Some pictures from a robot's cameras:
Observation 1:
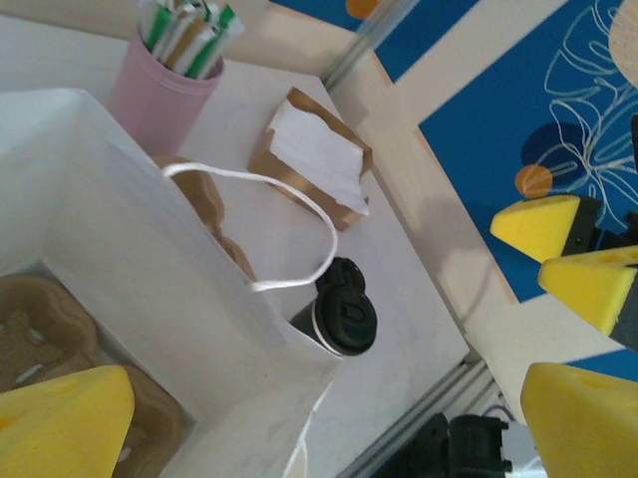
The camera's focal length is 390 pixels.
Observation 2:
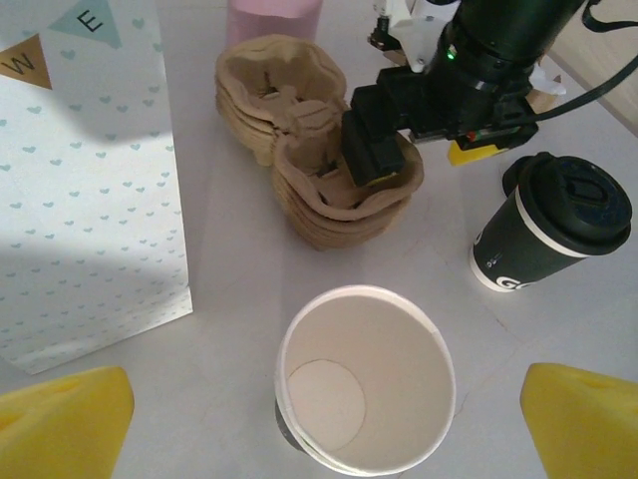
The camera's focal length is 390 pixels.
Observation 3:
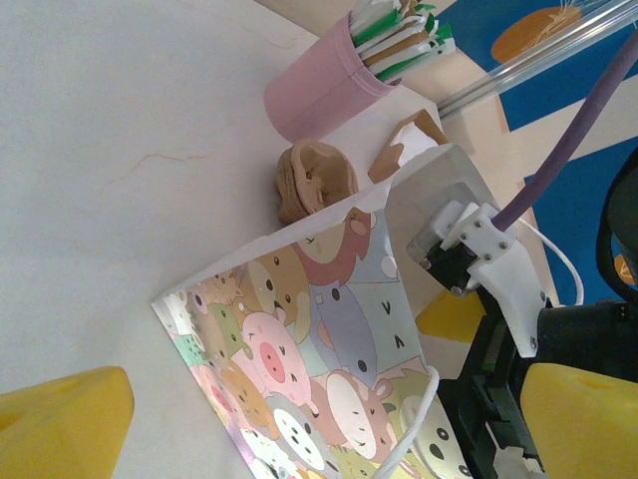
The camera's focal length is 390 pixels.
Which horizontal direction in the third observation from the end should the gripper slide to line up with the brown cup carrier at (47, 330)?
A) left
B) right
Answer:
A
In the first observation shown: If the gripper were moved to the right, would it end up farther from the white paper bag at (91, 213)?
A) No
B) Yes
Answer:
B
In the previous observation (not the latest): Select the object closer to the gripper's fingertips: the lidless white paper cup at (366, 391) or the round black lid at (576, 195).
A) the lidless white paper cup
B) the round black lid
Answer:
A
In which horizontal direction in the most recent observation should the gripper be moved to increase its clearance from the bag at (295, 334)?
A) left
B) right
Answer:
B
